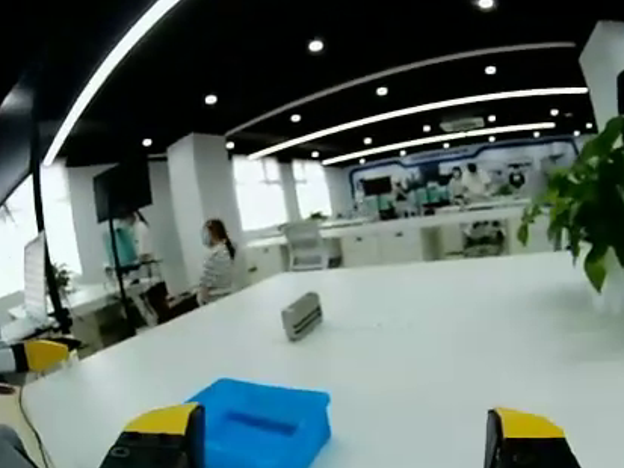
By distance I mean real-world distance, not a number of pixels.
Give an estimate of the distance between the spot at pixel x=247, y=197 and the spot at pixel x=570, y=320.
around 5.055 m
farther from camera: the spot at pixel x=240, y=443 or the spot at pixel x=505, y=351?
the spot at pixel x=505, y=351
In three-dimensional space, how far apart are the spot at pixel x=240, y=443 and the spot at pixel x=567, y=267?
around 0.879 m
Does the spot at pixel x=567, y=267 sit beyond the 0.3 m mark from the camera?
yes
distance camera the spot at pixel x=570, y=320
around 0.400 m
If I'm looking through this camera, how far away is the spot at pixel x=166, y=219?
around 4.791 m
